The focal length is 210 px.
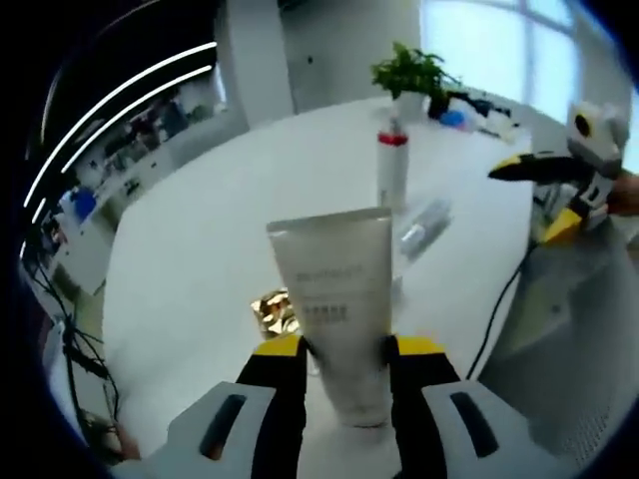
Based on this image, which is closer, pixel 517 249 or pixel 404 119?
pixel 517 249

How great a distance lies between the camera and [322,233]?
0.072m

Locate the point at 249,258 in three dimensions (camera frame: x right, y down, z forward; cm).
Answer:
(-14.0, 2.1, 30.7)

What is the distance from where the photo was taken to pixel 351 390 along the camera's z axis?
10.2 centimetres

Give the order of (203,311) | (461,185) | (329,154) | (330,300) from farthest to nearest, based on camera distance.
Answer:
1. (329,154)
2. (461,185)
3. (203,311)
4. (330,300)

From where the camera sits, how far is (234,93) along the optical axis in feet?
6.172

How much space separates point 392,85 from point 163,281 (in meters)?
1.023

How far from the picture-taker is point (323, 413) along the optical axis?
6.21 inches

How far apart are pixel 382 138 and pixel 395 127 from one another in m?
0.024

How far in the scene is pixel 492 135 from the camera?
26.12 inches

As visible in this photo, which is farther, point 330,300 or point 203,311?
point 203,311

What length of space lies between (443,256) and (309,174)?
0.345 m

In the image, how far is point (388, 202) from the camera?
12.88 inches

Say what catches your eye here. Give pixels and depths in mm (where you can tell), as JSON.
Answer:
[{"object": "gold sachet", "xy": [270, 311], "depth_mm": 240}, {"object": "white tube", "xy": [332, 298], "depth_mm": 81}, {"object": "potted plant", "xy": [414, 69]}]

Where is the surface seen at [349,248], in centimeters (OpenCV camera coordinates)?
(0.4, 0.1, 7.4)

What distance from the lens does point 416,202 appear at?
0.361 m

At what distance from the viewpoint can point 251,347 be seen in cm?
21.1

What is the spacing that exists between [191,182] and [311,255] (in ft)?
2.448
